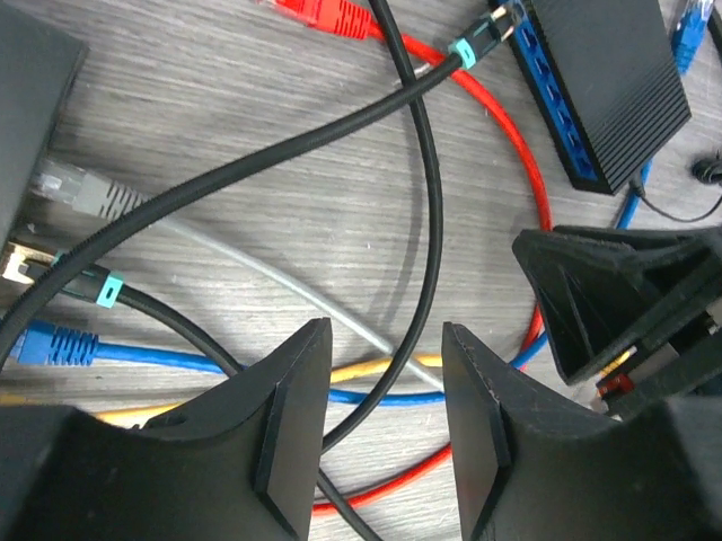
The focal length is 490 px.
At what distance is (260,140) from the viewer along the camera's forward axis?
196 mm

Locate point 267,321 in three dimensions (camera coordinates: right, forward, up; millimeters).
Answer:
(-41, 221, -23)

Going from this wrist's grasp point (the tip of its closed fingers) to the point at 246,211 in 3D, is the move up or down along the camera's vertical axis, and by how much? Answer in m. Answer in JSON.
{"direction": "up", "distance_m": 0.043}

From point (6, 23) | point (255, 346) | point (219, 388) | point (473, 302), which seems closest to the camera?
point (219, 388)

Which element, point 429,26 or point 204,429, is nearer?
point 204,429

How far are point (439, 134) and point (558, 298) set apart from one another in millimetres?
96

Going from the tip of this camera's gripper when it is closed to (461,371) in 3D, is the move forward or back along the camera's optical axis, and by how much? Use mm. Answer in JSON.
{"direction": "back", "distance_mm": 46}

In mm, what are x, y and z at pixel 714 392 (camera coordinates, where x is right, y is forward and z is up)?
(120, 156, -42)

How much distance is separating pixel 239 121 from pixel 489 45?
107mm

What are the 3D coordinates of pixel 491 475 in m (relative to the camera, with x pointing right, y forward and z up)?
(0.020, 0.073, -0.031)

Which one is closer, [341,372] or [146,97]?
[146,97]

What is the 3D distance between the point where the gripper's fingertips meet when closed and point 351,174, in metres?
0.09

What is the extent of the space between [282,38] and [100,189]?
0.09 metres

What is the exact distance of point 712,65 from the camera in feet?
0.93

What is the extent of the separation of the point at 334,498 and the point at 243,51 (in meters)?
0.21

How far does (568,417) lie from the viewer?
0.236 feet

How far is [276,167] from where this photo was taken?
0.662 feet

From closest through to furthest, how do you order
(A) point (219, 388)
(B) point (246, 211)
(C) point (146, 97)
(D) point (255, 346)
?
(A) point (219, 388) → (C) point (146, 97) → (B) point (246, 211) → (D) point (255, 346)

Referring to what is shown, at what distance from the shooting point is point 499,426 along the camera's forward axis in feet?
0.23

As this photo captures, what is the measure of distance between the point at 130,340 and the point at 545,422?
176 mm

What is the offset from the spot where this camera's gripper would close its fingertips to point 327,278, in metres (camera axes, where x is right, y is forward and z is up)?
(-0.022, 0.077, 0.015)

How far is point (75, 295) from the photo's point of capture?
0.563 ft

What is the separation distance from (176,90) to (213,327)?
9.5 cm

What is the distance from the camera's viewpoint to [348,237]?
224 mm

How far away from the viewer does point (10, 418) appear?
0.04 m

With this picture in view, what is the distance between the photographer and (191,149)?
0.615 feet

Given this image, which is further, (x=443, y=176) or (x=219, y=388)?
(x=443, y=176)
